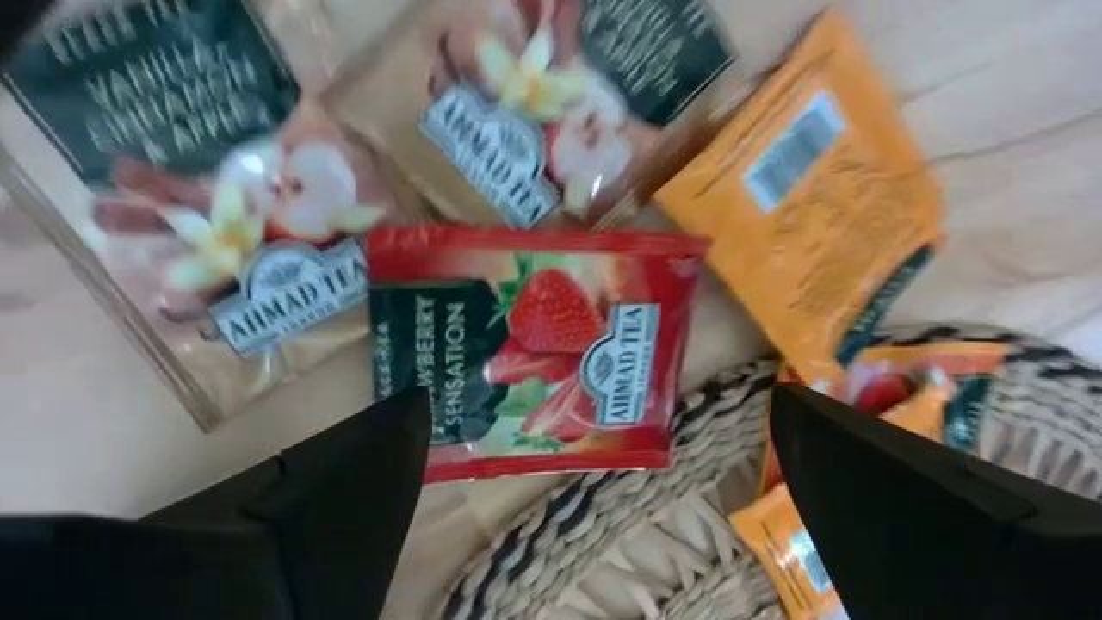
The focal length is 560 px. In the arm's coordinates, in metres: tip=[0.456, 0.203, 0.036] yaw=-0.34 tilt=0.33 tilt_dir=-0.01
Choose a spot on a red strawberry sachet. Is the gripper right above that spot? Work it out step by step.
Red strawberry sachet: at (529, 321)
Going straight down, the gripper lands at: (563, 370)
Gap right in the picture ≈ -0.007 m
Gap up in the picture ≈ 0.012 m
Picture right, in the arm's axes = (cos(yaw), sin(yaw)) = (cos(-0.34), sin(-0.34)) = (0.943, -0.333)
Picture up, in the arm's axes = (-sin(yaw), cos(yaw)) = (0.333, 0.943)
Move = gap right · picture right + gap up · picture up = -0.007 · (0.943, -0.333) + 0.012 · (0.333, 0.943) = (-0.003, 0.014) m
Goal = tip + move = (0.456, 0.203) + (-0.003, 0.014) = (0.453, 0.217) m
Distance to move = √((-0.003)² + 0.014²) = 0.014 m
Lined up (within 0.02 m)? 0.014 < 0.02, so yes
